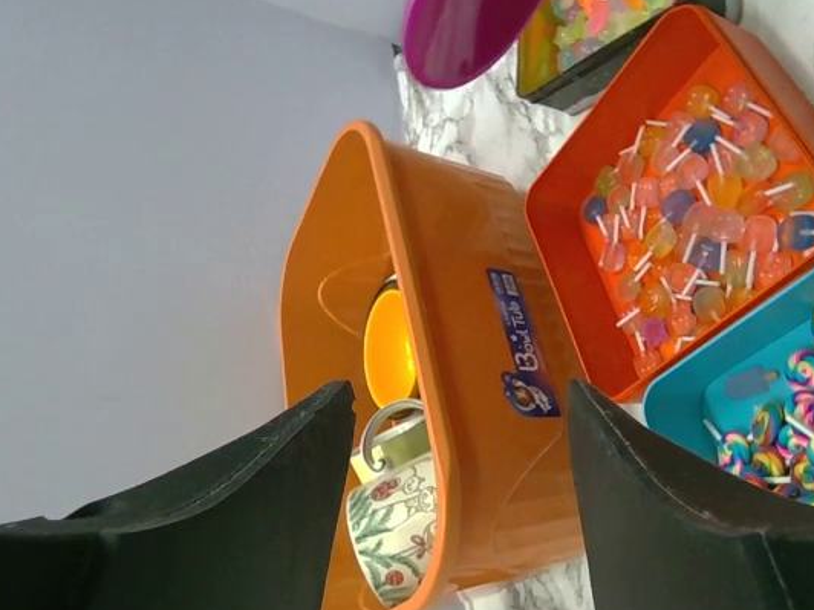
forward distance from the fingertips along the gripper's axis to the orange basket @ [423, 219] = 24.8 cm
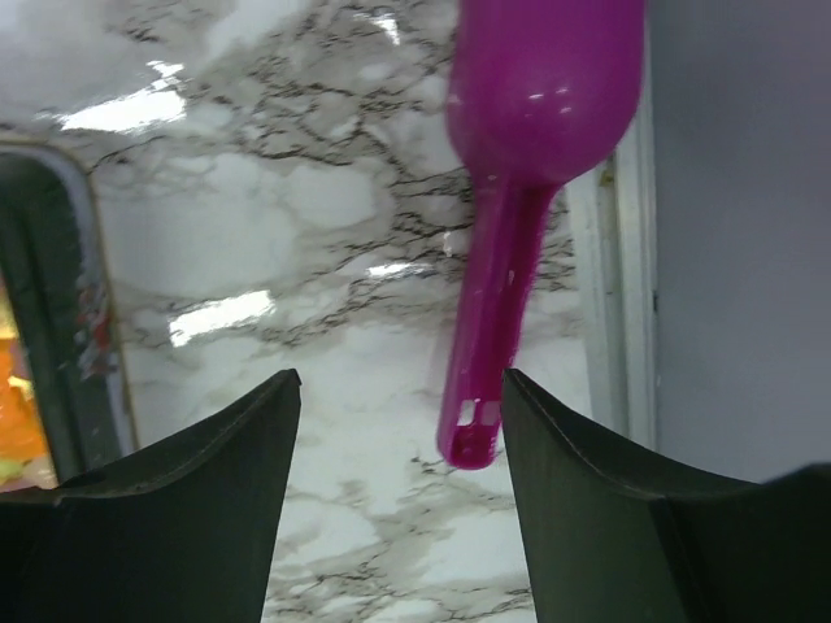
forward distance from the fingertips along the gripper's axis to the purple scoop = 6.2 cm
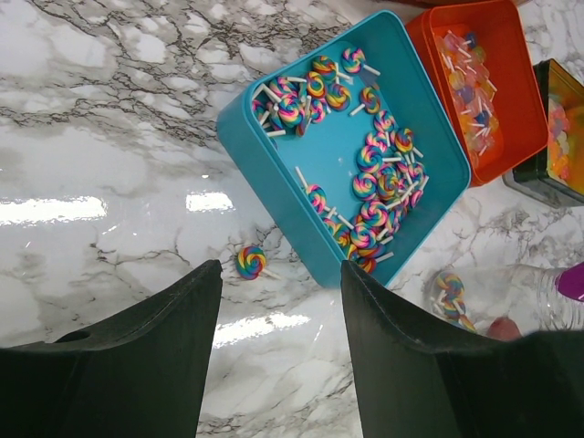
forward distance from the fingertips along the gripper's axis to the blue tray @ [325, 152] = 18.0 cm
